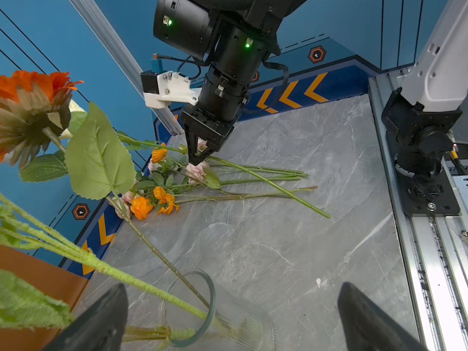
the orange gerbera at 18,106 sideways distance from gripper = 19.3 cm to the left.
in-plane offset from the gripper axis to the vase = 0.2 cm to the right; 17.7 cm down.
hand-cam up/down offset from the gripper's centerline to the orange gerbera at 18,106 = 4.9 cm up.
